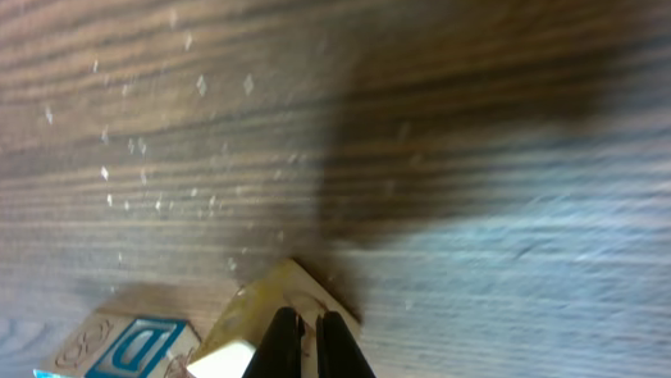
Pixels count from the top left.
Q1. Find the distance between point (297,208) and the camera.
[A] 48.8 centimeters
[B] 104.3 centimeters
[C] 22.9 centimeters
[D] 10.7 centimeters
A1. [D] 10.7 centimeters

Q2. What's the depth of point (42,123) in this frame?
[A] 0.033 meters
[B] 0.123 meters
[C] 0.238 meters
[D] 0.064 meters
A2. [B] 0.123 meters

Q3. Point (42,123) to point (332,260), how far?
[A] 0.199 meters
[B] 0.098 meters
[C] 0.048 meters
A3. [B] 0.098 meters

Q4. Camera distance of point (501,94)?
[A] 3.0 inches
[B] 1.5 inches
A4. [A] 3.0 inches

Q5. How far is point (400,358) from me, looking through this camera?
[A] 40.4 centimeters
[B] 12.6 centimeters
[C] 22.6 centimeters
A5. [B] 12.6 centimeters

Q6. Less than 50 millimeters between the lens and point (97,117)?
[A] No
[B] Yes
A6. [A] No

